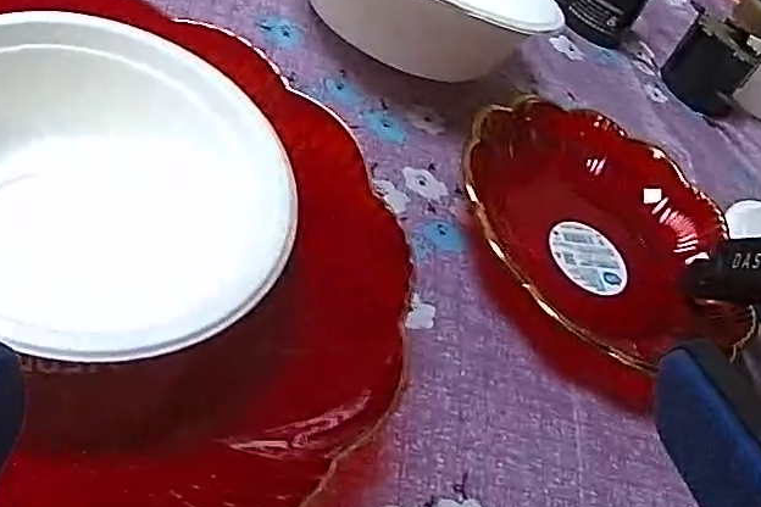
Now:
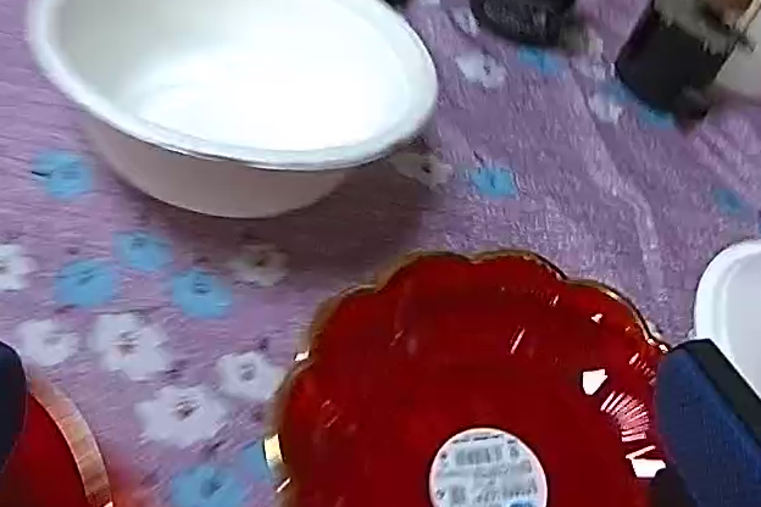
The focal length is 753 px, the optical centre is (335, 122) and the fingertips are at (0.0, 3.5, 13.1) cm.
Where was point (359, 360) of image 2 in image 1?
[504, 152]
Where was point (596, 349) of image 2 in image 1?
[655, 175]
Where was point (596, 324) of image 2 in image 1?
[655, 159]
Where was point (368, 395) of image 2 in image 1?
[510, 177]
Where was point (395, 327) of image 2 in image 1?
[524, 137]
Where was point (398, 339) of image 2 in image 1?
[527, 146]
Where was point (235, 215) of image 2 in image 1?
[420, 74]
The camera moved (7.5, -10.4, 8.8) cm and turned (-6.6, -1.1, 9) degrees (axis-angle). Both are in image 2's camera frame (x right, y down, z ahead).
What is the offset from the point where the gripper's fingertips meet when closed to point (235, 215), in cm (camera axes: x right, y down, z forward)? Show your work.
Match in image 1: (420, 74)
Lens distortion: small
Without the rotation = (420, 74) rotated by (6.6, 1.1, -9) degrees = (420, -28)
Parallax in y = -28 - 215 = -243 px
Pixels from centre = -28 - 122 = -150 px
Depth = (focal length * move down - pixels from centre * move ahead) / parallax = (753 * (-10.4) - (-150) * 8.8) / (-243) = (-7831.2 - (-1320)) / (-243) = -6511.2 / (-243) = 26.8 cm
Right of the camera = (x - centre x) * depth / focal length = (235 - 335) * 26.8 / 753 = -3.6 cm
Down from the camera = (y - centre y) * depth / focal length = (215 - 122) * 26.8 / 753 = 3.3 cm
From the fingertips = (right, down, depth) - fingertips = (-3.6, 3.3, 26.8) - (0.0, 3.5, 13.1) = (-3.6, -0.2, 13.7) cm
Would the fingertips close on that exact spot? no
